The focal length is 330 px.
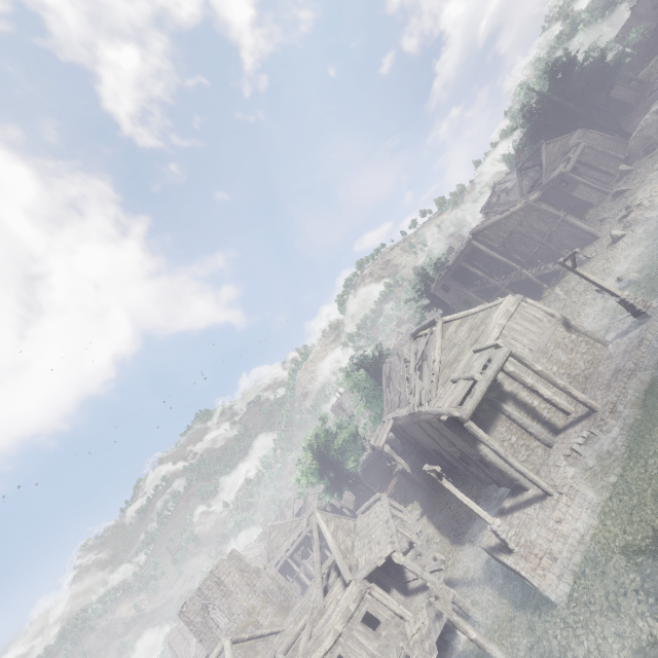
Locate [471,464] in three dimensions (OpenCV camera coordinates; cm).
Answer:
(854, 811, 1973)

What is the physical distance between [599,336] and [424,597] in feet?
56.5

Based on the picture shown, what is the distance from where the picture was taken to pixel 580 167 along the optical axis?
3650 centimetres

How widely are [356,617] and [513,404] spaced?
1345 centimetres

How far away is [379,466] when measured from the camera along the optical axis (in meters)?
45.5

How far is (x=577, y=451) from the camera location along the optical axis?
15359mm

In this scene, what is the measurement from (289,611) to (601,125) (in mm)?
64471

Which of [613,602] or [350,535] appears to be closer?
[613,602]

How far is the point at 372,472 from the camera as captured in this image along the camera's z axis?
45.3m

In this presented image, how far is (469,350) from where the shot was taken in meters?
19.3

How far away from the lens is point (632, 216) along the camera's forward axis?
26156 millimetres

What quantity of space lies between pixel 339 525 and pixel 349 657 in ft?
21.6

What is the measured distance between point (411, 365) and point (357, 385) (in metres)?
16.7

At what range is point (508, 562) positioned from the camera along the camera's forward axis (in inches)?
543

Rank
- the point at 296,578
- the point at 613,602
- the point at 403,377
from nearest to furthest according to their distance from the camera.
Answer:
the point at 613,602 → the point at 403,377 → the point at 296,578

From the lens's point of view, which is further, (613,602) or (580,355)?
(580,355)

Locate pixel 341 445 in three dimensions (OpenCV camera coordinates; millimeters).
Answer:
(1487, 13500, 38062)

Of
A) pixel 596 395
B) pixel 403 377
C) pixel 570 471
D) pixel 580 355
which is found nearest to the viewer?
pixel 570 471

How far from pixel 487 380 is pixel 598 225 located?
24880mm

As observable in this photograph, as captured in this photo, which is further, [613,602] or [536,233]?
[536,233]

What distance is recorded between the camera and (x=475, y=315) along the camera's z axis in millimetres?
19891

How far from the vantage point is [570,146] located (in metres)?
37.6

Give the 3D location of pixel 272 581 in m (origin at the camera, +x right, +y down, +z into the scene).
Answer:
(-5.73, 25.80, 33.62)
